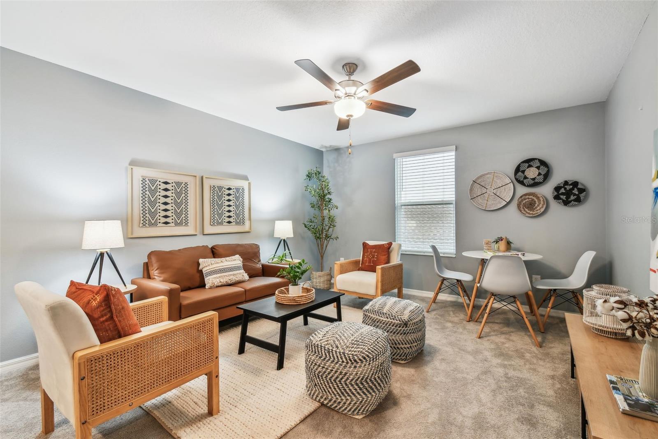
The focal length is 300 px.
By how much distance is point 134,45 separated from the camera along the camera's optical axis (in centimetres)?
238

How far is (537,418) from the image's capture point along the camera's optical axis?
1795 mm

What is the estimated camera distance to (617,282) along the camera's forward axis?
2994 millimetres

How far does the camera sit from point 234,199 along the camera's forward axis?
14.0ft

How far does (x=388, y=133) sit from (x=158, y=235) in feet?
11.8

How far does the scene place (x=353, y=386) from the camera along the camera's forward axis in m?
1.82

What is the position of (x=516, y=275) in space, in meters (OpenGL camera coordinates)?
(1.84, -0.55, -2.91)

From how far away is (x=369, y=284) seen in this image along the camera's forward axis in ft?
12.4

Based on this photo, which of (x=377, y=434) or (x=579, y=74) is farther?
(x=579, y=74)

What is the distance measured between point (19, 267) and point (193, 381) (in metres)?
1.81

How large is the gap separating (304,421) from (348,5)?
8.64ft

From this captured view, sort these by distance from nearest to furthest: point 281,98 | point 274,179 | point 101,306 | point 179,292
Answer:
1. point 101,306
2. point 179,292
3. point 281,98
4. point 274,179

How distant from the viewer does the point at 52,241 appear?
8.71ft

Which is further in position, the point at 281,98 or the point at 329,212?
the point at 329,212

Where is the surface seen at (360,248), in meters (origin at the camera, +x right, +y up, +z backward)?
(0.57, -0.52, -5.43)

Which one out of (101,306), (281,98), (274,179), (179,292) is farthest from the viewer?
(274,179)

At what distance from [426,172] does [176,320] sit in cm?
398

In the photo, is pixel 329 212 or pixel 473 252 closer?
pixel 473 252

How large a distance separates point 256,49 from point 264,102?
1104 mm

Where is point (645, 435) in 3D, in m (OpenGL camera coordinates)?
(1.09, -0.74, -1.02)

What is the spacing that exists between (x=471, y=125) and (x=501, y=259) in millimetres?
2280

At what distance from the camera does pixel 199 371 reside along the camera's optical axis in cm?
179

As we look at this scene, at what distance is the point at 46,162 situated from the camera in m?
2.64
